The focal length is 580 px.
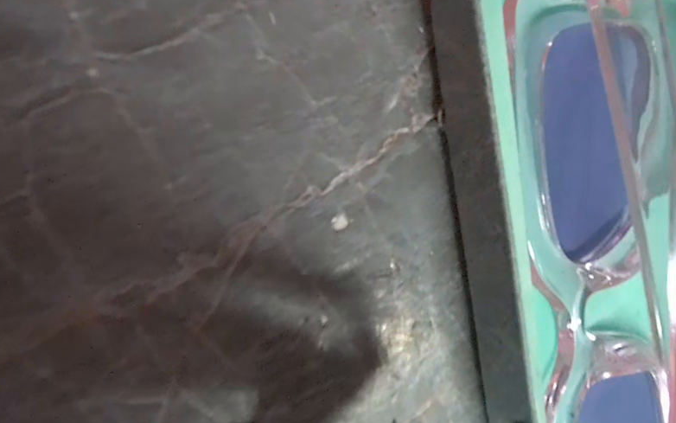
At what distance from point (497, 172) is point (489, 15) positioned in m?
0.029

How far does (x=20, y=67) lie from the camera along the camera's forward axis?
0.294 feet

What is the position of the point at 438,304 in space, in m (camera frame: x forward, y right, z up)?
(0.121, 0.022, -0.017)

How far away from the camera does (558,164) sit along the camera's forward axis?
0.387 feet

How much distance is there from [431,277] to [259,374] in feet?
0.117

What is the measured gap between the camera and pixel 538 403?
0.407ft

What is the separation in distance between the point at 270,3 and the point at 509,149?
2.06 inches

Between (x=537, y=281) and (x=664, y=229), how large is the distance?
0.117 feet

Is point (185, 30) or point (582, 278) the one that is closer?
point (185, 30)

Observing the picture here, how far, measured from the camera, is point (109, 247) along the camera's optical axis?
0.098 m

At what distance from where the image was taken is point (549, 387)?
0.412 feet

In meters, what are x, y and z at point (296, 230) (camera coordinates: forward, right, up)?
(0.107, -0.006, -0.003)

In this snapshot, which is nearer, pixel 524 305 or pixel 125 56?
pixel 125 56

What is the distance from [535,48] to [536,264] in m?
0.042

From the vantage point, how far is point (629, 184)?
12.3 cm

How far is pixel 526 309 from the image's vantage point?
11.9cm

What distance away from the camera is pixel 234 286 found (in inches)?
4.14

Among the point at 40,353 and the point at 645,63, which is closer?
the point at 40,353

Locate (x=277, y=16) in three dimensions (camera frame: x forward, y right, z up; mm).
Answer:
(100, -10, 31)

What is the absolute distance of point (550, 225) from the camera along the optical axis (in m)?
0.119

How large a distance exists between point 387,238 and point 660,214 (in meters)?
0.066
